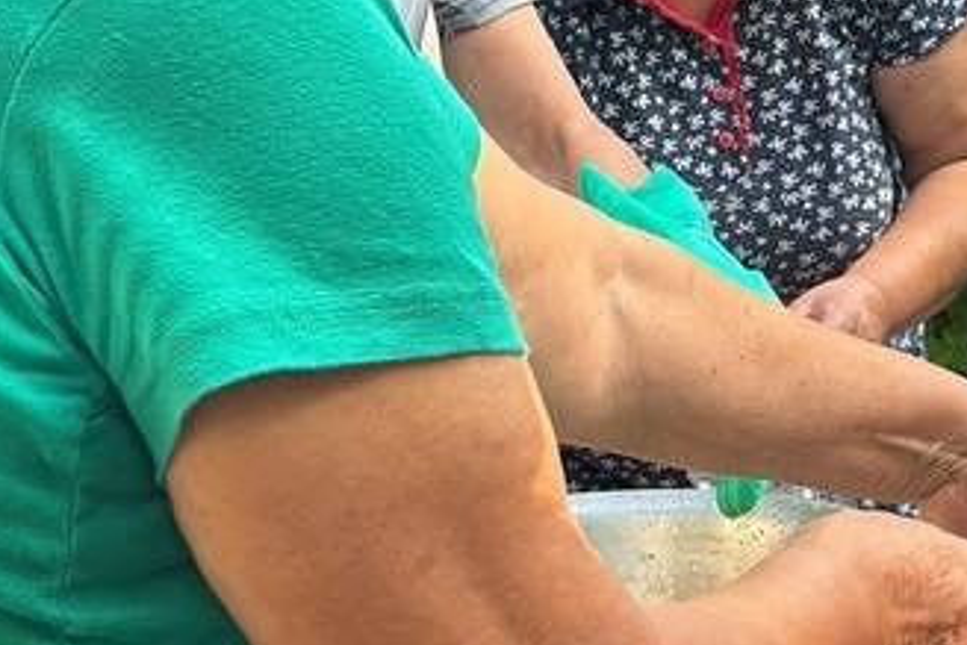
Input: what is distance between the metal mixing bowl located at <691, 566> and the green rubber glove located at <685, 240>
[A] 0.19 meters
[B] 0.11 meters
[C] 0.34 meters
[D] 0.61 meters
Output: A
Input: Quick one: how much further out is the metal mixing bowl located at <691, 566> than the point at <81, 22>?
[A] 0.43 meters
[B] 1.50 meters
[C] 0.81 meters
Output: C
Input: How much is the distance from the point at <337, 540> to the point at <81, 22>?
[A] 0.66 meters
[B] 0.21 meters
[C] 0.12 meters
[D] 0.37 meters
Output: B
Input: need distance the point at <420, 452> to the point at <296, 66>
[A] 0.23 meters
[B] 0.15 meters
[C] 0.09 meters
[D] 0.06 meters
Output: B
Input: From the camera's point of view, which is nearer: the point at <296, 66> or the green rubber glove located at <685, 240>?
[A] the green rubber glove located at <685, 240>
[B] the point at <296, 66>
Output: B
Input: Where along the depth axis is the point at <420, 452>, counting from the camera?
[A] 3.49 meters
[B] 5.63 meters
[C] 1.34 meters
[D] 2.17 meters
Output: C
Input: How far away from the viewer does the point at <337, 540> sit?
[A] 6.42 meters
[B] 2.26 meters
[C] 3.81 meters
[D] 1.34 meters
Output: D
